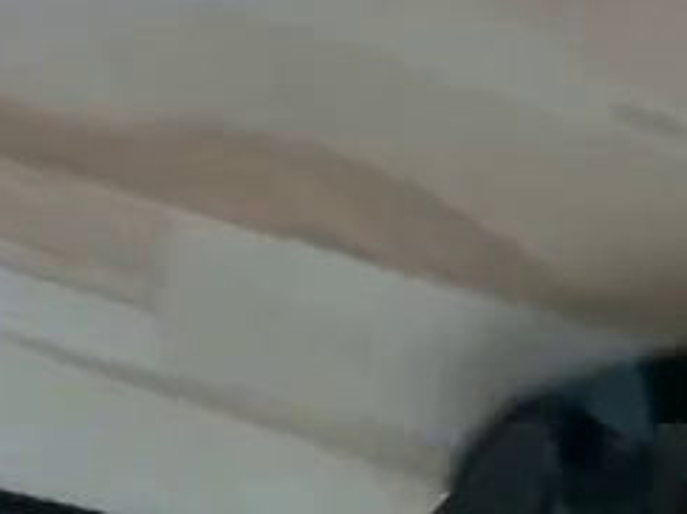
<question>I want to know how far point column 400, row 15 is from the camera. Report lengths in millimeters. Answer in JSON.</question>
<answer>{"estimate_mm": 172}</answer>
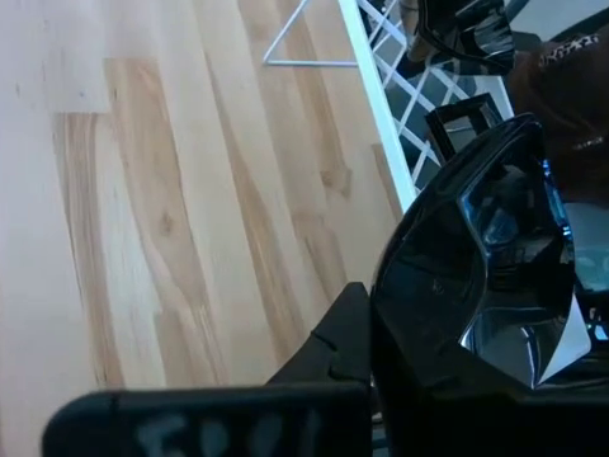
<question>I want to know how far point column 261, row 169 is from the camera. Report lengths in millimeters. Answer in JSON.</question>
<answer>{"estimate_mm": 361}</answer>
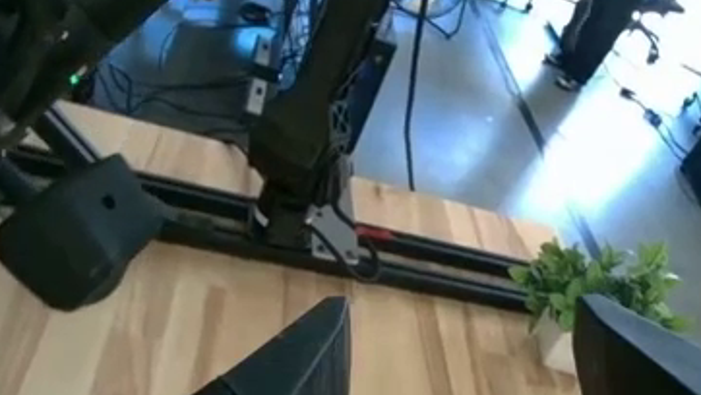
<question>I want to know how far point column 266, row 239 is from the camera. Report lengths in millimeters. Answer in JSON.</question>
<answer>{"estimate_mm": 634}</answer>
